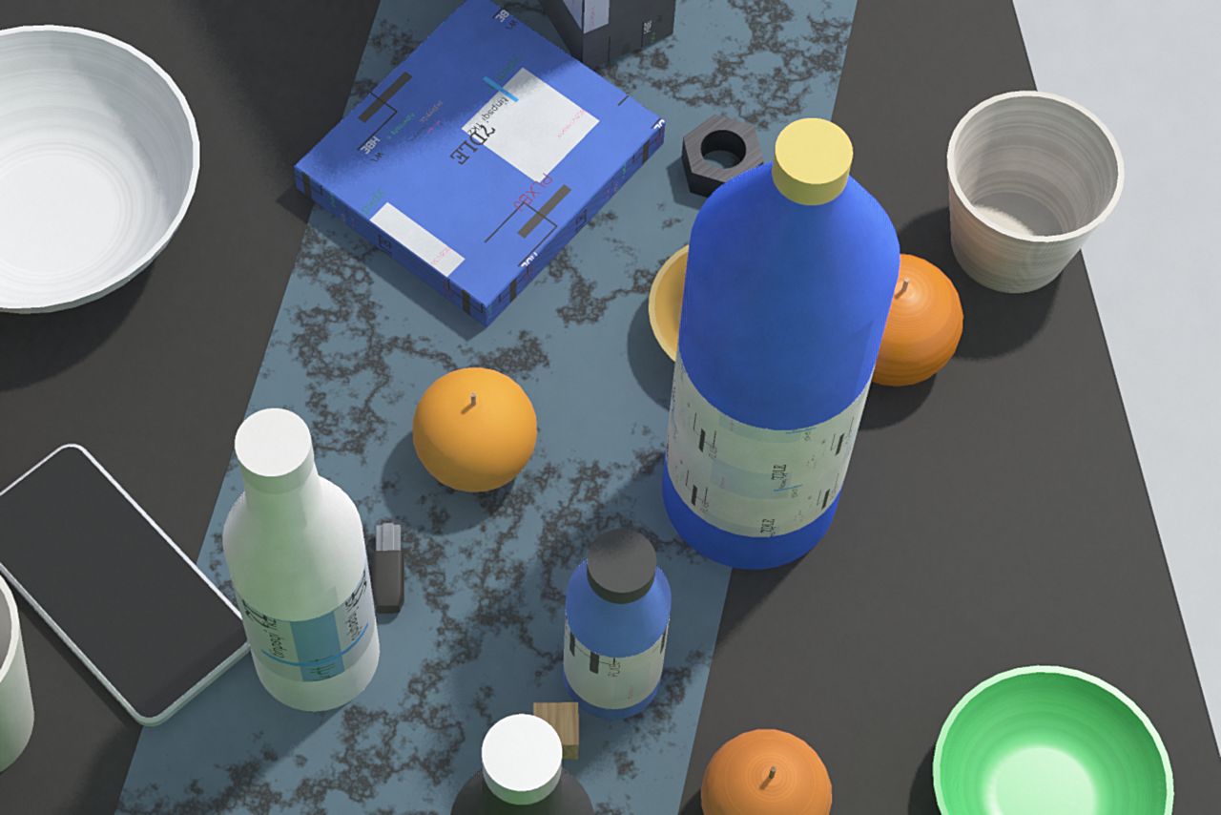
distance from camera to the phone at (115, 586) - 1.20 meters
est. distance the cup at (1028, 187) to the phone at (115, 586) - 0.51 meters
depth to the bottle at (616, 626) - 1.09 meters
